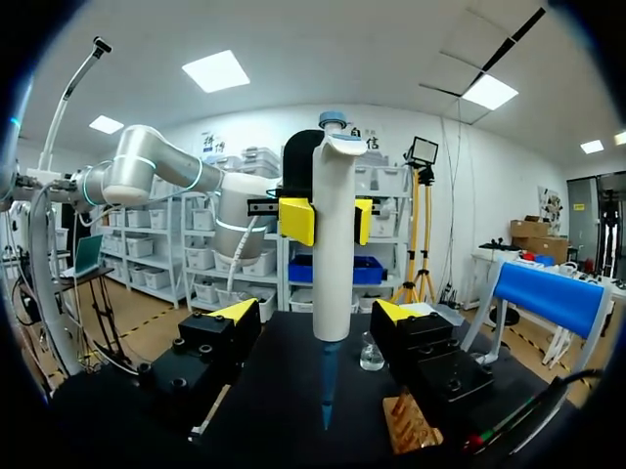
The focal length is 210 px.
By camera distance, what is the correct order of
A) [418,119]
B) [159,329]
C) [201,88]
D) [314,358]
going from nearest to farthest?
1. [314,358]
2. [159,329]
3. [201,88]
4. [418,119]

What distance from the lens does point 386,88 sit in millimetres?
1879

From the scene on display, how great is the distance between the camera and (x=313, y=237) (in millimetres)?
117

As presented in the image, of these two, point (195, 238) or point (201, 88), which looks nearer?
point (201, 88)

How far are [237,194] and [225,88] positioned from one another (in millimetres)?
2393

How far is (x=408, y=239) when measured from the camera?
1762 mm

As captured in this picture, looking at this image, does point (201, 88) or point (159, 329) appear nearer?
point (159, 329)

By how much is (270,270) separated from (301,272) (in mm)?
416

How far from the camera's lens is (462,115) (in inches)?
81.17

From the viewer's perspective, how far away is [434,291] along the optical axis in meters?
2.279

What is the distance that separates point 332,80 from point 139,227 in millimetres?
3069

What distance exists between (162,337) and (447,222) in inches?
134.79

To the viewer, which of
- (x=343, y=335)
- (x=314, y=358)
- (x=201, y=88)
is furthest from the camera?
(x=201, y=88)

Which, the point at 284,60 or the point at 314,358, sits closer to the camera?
the point at 314,358

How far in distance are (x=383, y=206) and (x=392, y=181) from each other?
34.4 centimetres

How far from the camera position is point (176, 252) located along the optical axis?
2336 mm

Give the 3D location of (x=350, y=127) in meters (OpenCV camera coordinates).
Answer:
(0.412, -1.245, 2.320)

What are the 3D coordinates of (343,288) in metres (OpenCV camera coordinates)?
(0.016, 0.036, 0.120)

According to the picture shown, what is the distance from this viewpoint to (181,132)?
8.084ft

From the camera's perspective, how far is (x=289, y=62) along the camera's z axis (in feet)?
4.991

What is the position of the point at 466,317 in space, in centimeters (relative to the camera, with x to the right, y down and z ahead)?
(180.4, 108.0, 184.7)

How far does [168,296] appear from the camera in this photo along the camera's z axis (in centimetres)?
200.2

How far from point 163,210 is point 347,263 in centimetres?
259.2
